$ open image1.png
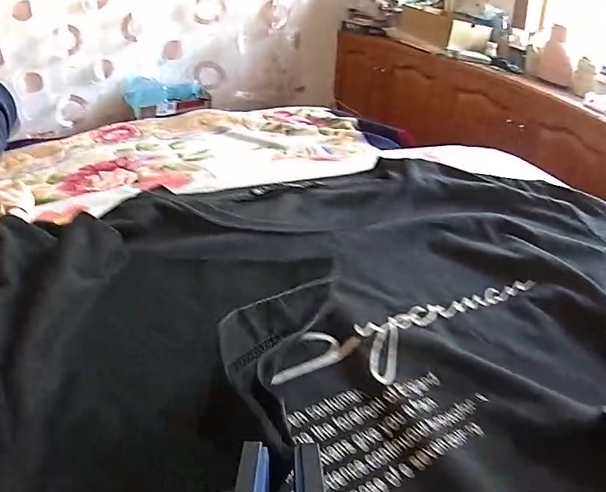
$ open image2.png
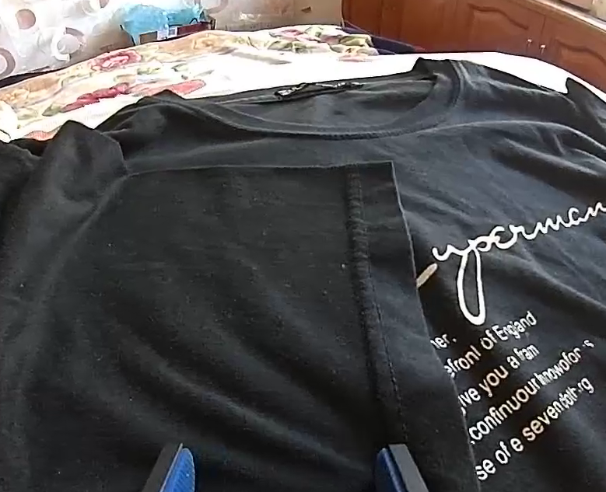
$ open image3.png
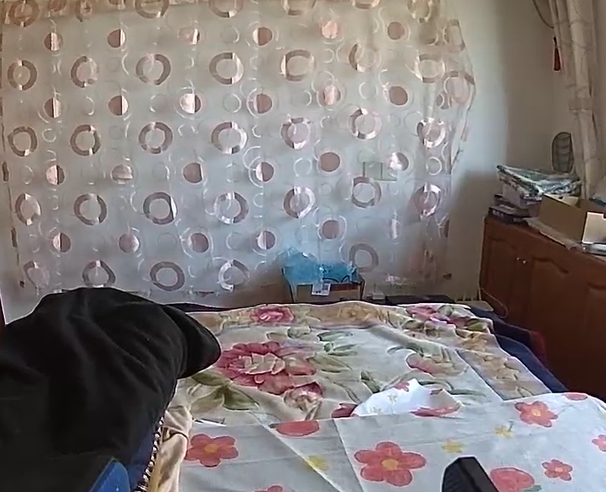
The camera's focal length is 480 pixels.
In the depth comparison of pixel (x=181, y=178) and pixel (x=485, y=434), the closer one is pixel (x=485, y=434).
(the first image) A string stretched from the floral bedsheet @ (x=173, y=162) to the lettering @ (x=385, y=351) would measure 101 centimeters.
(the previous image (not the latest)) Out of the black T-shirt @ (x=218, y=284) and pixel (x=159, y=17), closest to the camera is the black T-shirt @ (x=218, y=284).
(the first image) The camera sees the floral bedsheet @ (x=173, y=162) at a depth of 114 centimeters.
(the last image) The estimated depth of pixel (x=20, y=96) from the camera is 186 centimeters.
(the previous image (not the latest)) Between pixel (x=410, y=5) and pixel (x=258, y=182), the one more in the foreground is pixel (x=258, y=182).
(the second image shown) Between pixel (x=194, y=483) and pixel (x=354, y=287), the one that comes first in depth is pixel (x=194, y=483).
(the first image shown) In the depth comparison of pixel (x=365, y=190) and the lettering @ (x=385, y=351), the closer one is the lettering @ (x=385, y=351).
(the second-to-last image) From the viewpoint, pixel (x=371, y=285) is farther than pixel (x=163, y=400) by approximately 4 centimeters.
